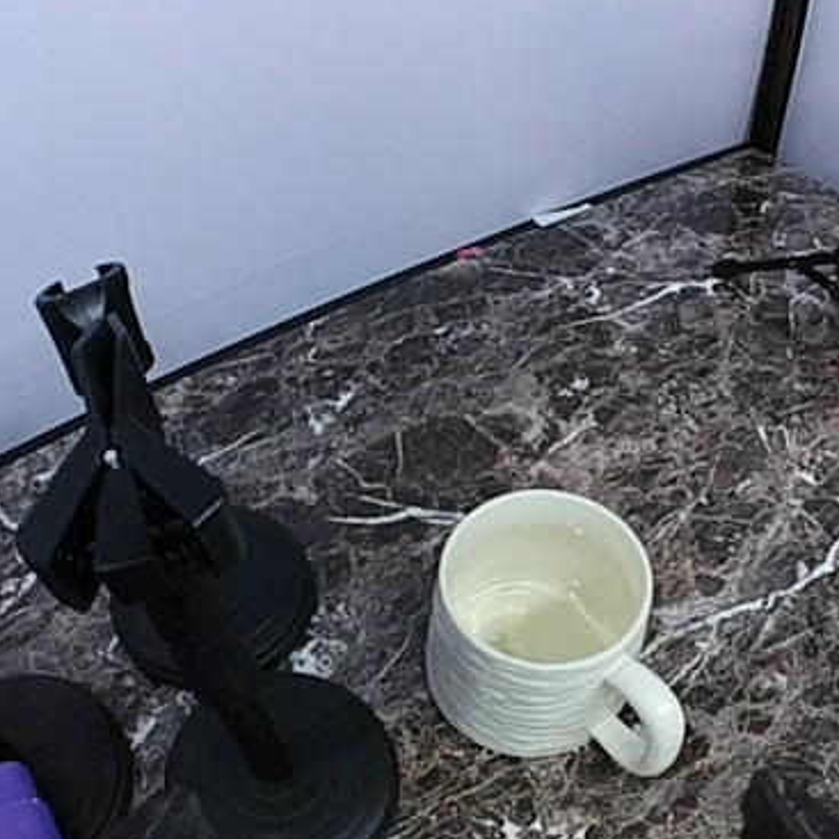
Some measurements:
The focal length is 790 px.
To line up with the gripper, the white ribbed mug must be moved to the left in this image.
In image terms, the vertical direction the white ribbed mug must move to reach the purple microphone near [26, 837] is down.
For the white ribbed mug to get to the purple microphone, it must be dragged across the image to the left.
